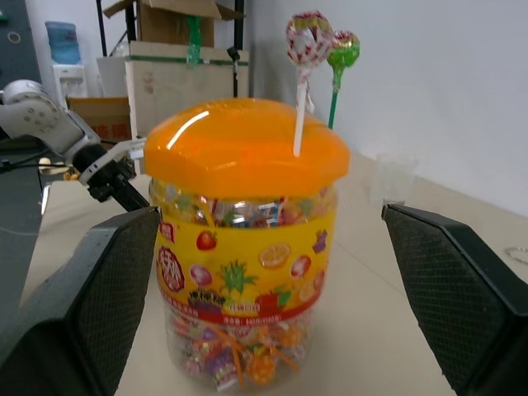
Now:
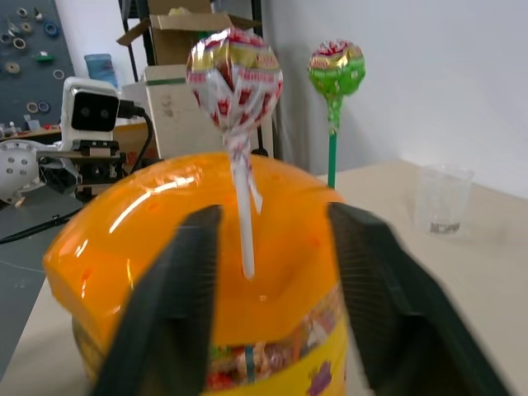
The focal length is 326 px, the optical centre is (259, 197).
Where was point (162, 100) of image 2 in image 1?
[144, 76]
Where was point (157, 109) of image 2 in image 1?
[138, 84]
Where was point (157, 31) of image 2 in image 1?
[146, 8]
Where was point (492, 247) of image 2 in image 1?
hidden
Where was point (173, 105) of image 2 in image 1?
[154, 82]
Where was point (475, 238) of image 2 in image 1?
hidden
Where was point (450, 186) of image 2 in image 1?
[401, 170]
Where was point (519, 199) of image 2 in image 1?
[450, 190]
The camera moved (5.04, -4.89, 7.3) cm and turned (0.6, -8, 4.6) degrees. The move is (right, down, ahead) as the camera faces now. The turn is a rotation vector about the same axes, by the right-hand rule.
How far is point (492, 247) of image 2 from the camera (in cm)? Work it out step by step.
Match in image 1: hidden, so can't triangulate
Depth ≈ 45.3 cm
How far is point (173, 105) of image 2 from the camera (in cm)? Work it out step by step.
Match in image 1: (154, 82)
Lens distortion: small
Corrected for the turn = (154, 82) rotated by (-0.6, 8, -4.6) degrees = (194, 96)
Parallax in x = 194 − 173 = 21 px
Pixels from centre = 194 − 259 = -65 px
Depth = (focal length × move right − pixels from centre × move ahead) / parallax = (326 × 5.04 − (-65) × 7.3) / 21 = (1643.04 − (-474.5)) / 21 = 2117.54 / 21 = 100.8 cm
